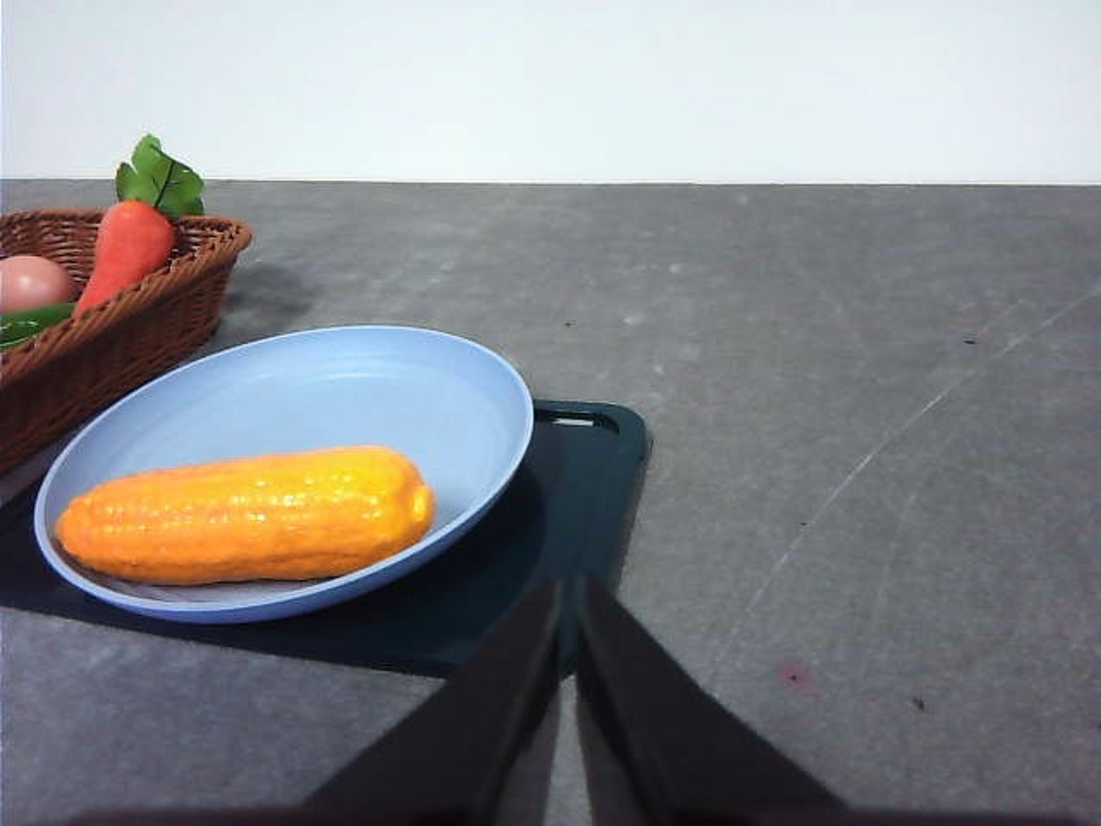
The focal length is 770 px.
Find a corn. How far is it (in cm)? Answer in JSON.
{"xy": [246, 513], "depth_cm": 27.1}
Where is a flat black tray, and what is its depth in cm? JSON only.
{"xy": [575, 498], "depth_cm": 33.3}
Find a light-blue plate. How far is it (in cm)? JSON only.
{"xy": [379, 388], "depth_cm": 40.5}
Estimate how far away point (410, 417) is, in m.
0.382
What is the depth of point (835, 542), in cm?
30.5
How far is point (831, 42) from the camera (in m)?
0.632
